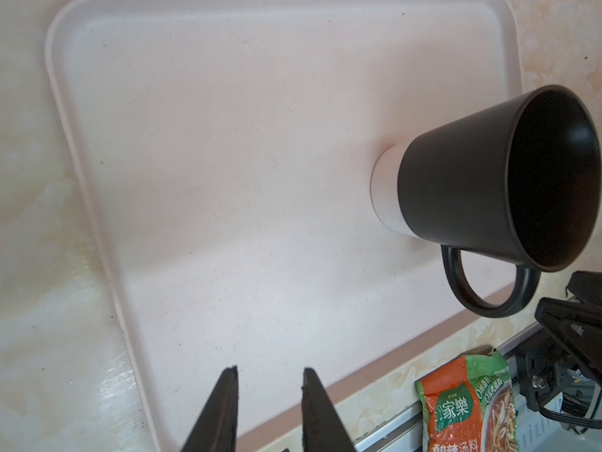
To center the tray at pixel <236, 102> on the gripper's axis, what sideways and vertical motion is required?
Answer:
Left: 2.2 cm; up: 6.3 cm.
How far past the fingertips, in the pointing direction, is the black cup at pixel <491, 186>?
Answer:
Approximately 6.3 cm.
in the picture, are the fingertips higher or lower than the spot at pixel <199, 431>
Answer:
Higher.
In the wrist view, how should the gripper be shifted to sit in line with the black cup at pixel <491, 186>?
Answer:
Right: 10.2 cm; up: 3.9 cm.
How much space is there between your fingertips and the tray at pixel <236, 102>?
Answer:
Approximately 15.3 cm.
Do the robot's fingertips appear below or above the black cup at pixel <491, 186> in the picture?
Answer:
Below.
